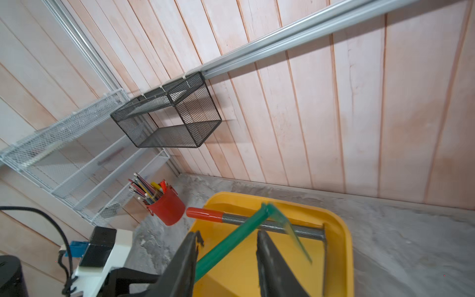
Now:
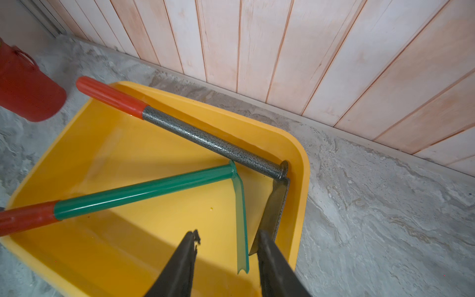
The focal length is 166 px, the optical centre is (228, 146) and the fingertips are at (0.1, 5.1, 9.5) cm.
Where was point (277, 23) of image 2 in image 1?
[299, 144]
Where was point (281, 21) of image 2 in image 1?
[301, 143]
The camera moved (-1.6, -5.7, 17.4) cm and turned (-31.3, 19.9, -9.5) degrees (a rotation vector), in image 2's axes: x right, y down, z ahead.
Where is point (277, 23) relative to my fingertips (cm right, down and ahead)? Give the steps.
Same point in image 1: (299, 144)
Lens distortion: small, but non-square pixels can throw off triangulation
Depth: about 23.9 cm
Right of the camera: about 7.2 cm
Down from the camera: about -16.5 cm
From the fingertips = (right, down, depth) - fingertips = (7.2, -16.5, 23.9) - (0.1, 5.1, 9.5) = (7.1, -21.6, 14.4) cm
If I closed now, would that point be between the fingertips? no
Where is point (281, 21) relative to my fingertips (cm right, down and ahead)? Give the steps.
Same point in image 1: (301, 143)
Lens distortion: small, but non-square pixels can throw off triangulation
Depth: about 23.5 cm
Right of the camera: about 7.6 cm
Down from the camera: about -16.5 cm
From the fingertips = (right, down, depth) - fingertips = (7.6, -16.5, 23.5) - (0.1, 5.1, 9.5) = (7.5, -21.6, 14.0) cm
If I closed now, would that point be between the fingertips? no
